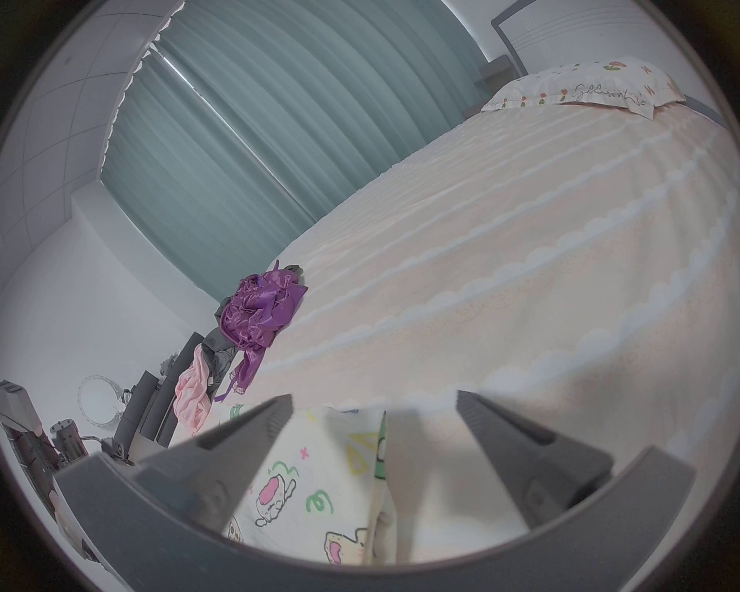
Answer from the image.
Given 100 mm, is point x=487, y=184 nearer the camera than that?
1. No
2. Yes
1. No
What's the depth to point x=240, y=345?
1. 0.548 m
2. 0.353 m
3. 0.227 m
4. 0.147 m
2. 0.353 m
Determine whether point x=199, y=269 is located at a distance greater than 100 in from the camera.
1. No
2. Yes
1. No
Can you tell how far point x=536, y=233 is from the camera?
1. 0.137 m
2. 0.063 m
1. 0.137 m
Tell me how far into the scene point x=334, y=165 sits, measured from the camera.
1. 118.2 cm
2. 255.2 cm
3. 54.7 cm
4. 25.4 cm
1. 118.2 cm
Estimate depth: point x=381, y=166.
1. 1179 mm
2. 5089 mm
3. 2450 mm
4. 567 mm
1. 1179 mm
